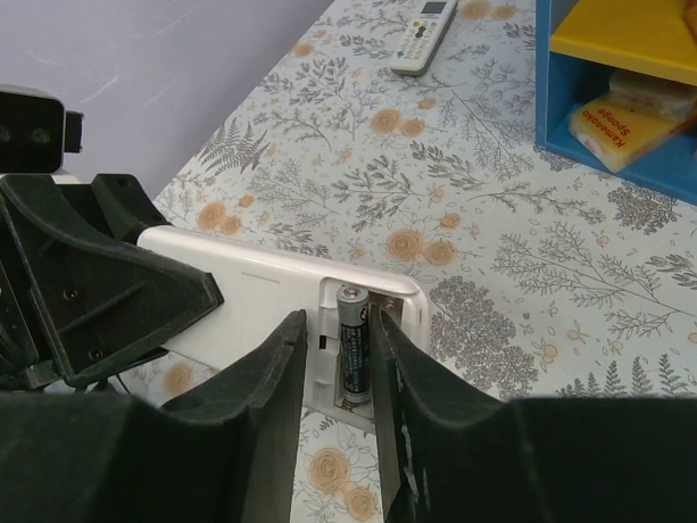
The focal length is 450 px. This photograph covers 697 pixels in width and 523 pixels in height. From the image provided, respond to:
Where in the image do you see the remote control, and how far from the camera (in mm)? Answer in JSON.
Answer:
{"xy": [251, 292], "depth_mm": 163}

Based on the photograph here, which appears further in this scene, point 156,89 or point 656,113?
point 156,89

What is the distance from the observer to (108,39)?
21.67 inches

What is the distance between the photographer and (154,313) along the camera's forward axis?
0.181 m

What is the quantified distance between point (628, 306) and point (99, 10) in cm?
65.6

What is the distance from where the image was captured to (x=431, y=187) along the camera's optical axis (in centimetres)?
50.5

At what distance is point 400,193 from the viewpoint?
0.516 meters

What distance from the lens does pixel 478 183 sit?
48.6 centimetres

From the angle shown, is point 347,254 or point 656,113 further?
point 347,254

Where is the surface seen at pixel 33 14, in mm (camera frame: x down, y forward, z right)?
(-275, 488, -351)

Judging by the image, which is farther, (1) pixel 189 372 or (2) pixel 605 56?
(1) pixel 189 372

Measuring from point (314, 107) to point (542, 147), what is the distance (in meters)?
0.313

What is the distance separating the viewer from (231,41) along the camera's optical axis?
0.668m

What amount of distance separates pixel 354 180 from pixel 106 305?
39.6 centimetres

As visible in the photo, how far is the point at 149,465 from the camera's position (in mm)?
37

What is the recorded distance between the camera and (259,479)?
0.066m

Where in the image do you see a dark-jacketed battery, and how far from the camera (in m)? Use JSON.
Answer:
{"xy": [355, 338], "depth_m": 0.143}

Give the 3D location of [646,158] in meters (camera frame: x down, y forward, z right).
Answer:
(-0.097, 0.420, 0.280)

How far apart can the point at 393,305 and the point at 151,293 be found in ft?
0.335
